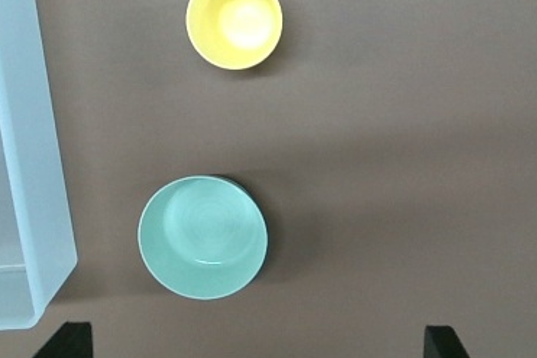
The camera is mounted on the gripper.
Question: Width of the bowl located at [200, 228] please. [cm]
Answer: 12.3

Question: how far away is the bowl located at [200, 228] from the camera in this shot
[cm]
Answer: 56.4

